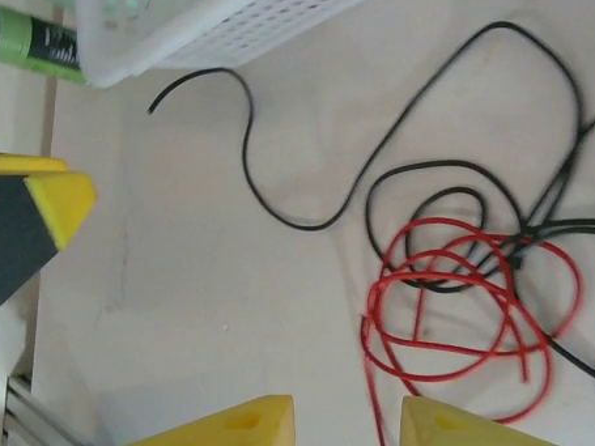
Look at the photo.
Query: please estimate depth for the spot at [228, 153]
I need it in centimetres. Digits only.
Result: 40.7
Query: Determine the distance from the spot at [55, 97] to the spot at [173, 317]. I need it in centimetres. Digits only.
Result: 38.1
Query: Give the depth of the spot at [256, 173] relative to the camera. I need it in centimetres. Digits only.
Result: 38.2
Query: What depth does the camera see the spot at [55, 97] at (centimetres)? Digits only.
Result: 67.2
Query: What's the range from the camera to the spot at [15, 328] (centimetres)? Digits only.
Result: 70.4
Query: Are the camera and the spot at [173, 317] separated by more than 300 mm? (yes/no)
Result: yes
